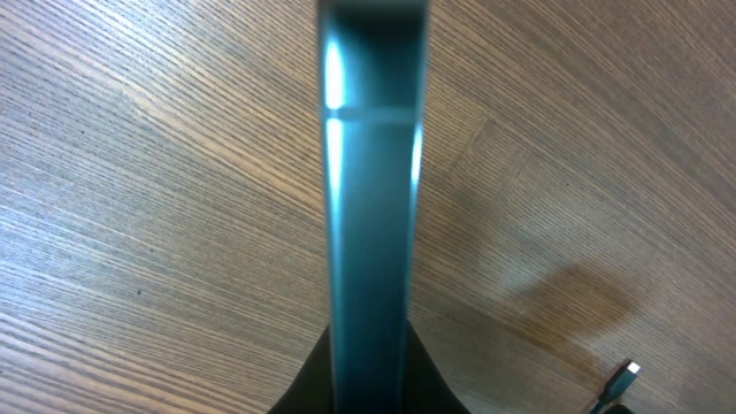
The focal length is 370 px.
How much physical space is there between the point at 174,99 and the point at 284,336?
0.472 ft

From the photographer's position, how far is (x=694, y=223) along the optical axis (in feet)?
0.881

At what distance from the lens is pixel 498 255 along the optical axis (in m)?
0.240

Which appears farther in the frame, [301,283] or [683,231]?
[683,231]

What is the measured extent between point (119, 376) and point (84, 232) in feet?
0.282

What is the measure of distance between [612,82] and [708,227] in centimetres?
14.4

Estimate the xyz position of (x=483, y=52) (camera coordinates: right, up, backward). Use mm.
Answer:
(64, 87, -206)

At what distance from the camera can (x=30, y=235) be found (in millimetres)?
182

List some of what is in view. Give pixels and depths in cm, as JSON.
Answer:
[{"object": "phone", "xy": [370, 197], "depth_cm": 4.9}]

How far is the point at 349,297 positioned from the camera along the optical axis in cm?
5.5

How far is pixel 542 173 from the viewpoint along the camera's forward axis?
232mm

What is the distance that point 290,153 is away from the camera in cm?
19.8

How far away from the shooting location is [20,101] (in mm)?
168

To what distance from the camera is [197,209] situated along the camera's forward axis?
7.69 inches

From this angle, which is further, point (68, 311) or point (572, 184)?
point (572, 184)

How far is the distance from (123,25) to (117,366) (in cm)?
17.9

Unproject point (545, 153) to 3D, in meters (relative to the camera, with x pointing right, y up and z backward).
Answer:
(0.109, 0.034, -0.229)
